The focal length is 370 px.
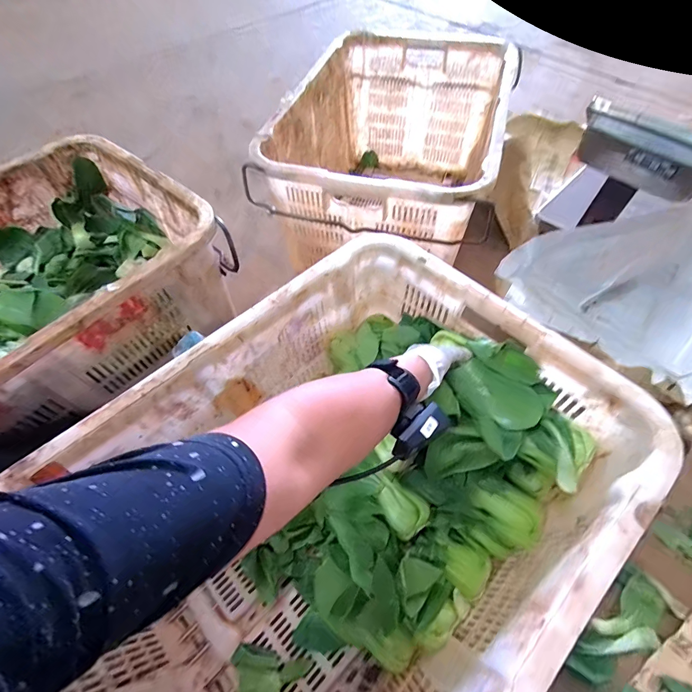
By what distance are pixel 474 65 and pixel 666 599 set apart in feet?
4.095

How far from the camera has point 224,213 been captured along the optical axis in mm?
1212

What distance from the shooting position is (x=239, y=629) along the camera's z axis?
592 millimetres

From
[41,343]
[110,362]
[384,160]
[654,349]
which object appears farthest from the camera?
[384,160]

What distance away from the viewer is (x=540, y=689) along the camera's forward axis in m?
0.283

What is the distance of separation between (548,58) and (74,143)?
1899mm

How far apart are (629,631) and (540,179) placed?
3.775 feet

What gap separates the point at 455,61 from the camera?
1008 mm

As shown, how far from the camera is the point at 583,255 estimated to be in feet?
2.745

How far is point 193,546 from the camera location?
0.189 metres

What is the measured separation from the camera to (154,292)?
0.582 meters

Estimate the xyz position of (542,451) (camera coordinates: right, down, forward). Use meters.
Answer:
(0.248, 0.134, 0.465)

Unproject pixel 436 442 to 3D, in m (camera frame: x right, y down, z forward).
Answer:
(0.122, 0.130, 0.498)

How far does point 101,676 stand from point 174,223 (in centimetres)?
71.8

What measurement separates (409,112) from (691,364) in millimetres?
1005

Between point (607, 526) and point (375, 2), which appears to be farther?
point (375, 2)

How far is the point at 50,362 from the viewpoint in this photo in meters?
0.501

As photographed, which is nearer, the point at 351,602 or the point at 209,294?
the point at 351,602

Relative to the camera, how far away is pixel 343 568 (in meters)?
0.579

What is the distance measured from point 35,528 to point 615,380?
0.511 meters

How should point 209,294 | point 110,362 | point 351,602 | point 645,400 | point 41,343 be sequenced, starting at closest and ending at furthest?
point 645,400
point 41,343
point 351,602
point 110,362
point 209,294

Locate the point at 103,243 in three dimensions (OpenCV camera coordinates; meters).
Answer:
(-0.506, -0.214, 0.769)

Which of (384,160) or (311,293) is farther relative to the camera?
(384,160)
